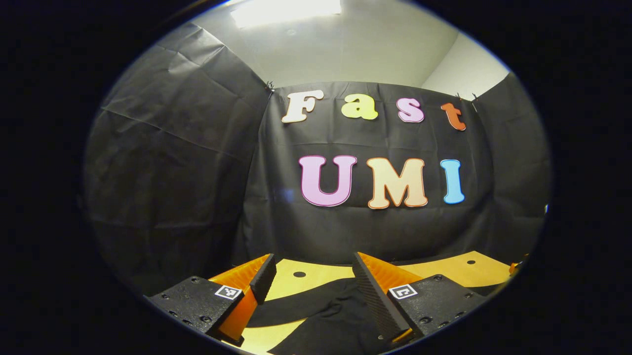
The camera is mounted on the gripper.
| the table at (316, 276) distance to camera | 0.520 m. |
| depth of pixel (317, 163) | 0.833 m. |
| the table at (316, 276) to pixel (317, 163) straight line | 0.623 m. |
| pixel (394, 215) vs pixel (349, 132) nearer | Pixel (394, 215). |
| camera-to-pixel (369, 172) distance | 0.759 m. |
| pixel (321, 269) depth value | 0.580 m. |
